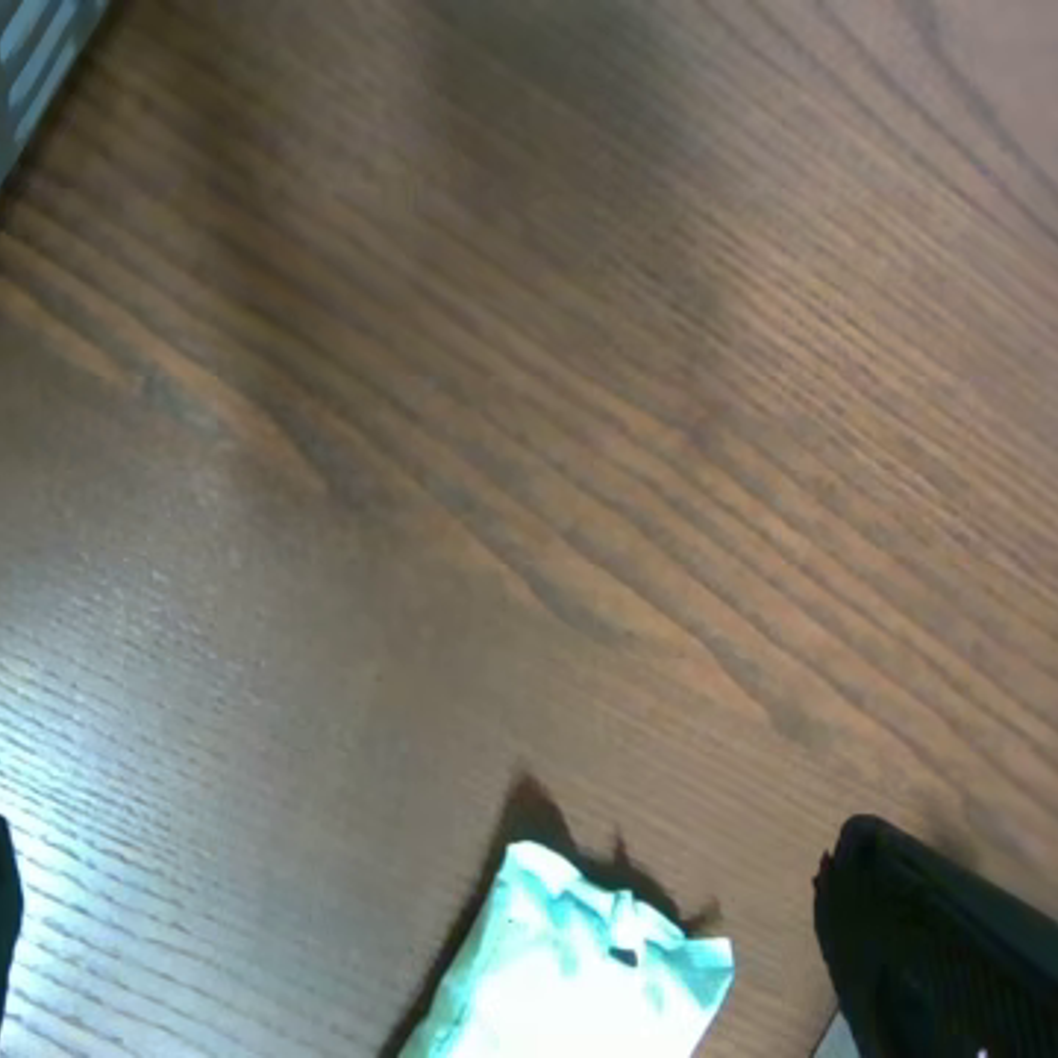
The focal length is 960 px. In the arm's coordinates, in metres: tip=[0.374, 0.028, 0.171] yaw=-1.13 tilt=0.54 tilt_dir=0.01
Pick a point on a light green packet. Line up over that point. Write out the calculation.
Light green packet: at (577, 980)
Where the gripper would land: (253, 663)
Gap right in the image ~ 0.089 m
Gap up in the image ~ -0.086 m
Image right, in the arm's axes = (cos(yaw), sin(yaw)) = (cos(-1.13), sin(-1.13)) = (0.427, -0.904)
Image up, in the arm's axes = (-sin(yaw), cos(yaw)) = (0.904, 0.427)
Move = gap right * image right + gap up * image up = 0.089 * (0.427, -0.904) + (-0.086) * (0.904, 0.427) = (-0.040, -0.117) m
New position = tip + move = (0.374, 0.028) + (-0.040, -0.117) = (0.334, -0.089) m
Distance to move = sqrt((-0.040)**2 + (-0.117)**2) = 0.124 m
Already lined up (within 0.02 m)? 0.124 >= 0.02, so no
